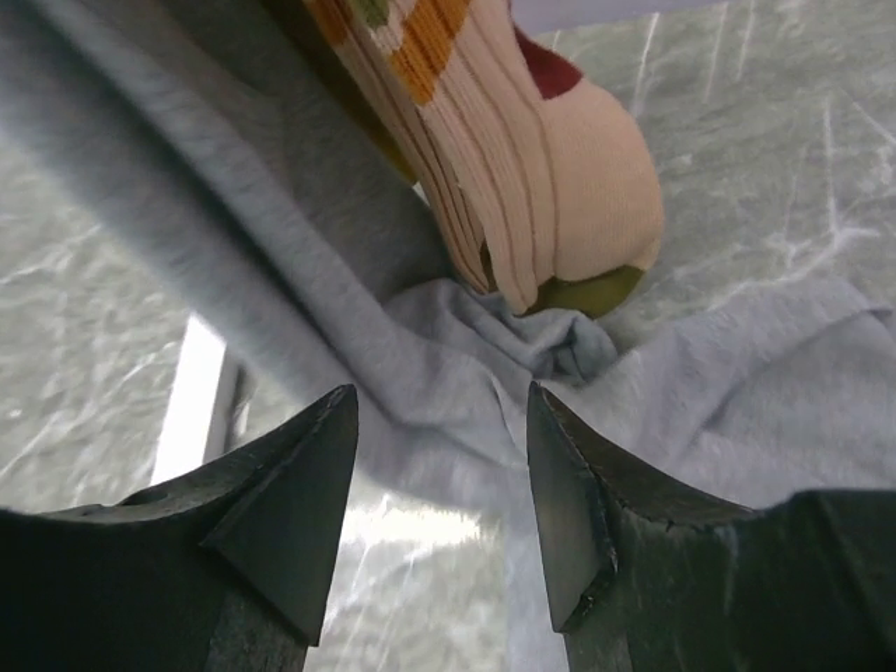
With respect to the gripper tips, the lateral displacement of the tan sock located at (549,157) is 3.4 centimetres right.
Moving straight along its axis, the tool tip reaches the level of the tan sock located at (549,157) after 7.7 centimetres.
